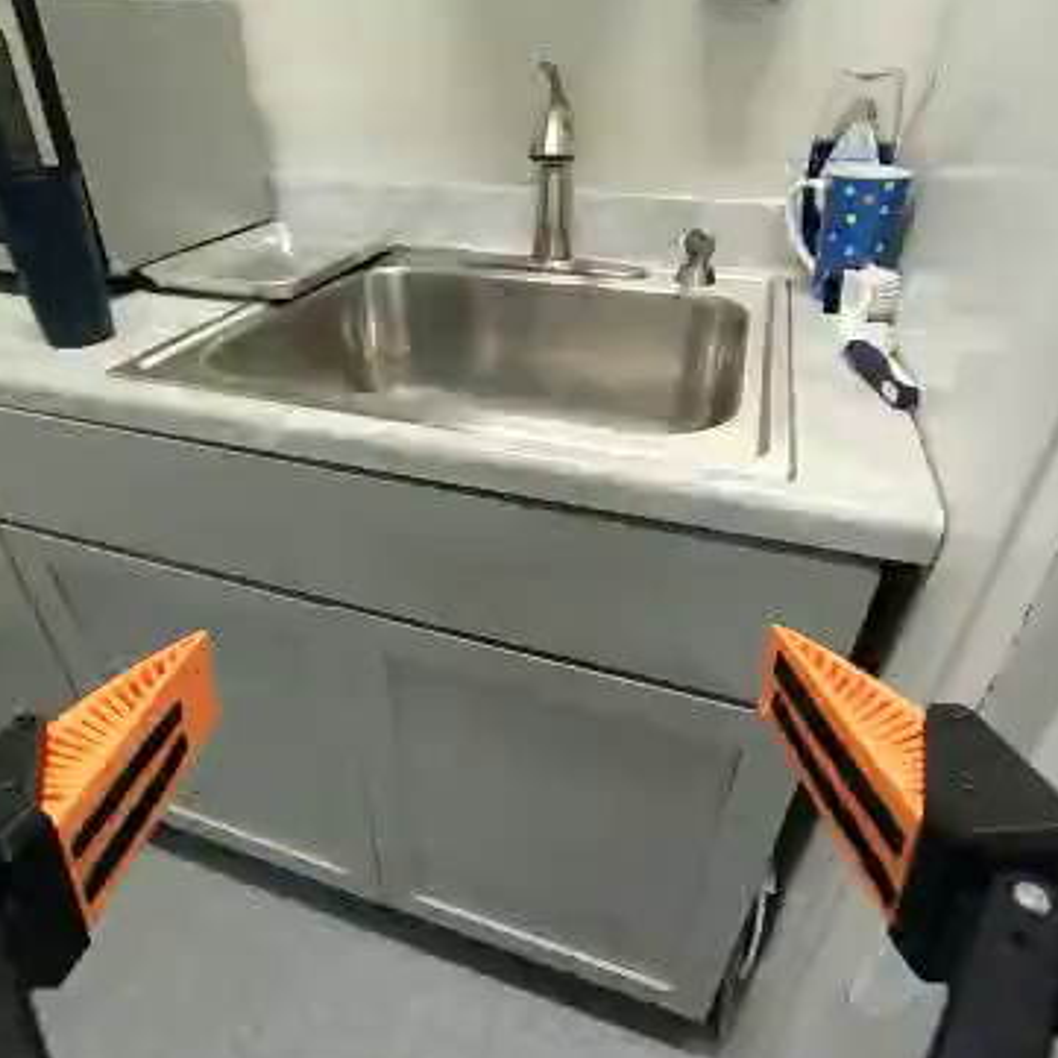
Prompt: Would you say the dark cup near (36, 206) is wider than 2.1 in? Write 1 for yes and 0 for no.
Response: 1

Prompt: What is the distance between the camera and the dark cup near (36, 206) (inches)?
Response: Estimated at 25.9 in.

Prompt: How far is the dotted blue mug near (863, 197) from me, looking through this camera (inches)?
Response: Estimated at 29.2 in.

